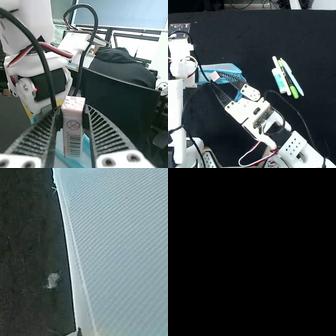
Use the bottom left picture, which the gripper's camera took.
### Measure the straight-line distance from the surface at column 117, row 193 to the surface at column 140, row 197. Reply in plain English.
Around 0.7 in.

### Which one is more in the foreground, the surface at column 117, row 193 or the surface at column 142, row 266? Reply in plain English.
The surface at column 142, row 266 sits closer.

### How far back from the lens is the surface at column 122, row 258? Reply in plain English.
9.3 in.

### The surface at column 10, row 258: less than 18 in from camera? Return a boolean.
true

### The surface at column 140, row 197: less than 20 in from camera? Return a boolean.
true

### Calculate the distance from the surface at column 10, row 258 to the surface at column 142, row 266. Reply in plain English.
Best guess: 6.4 in.

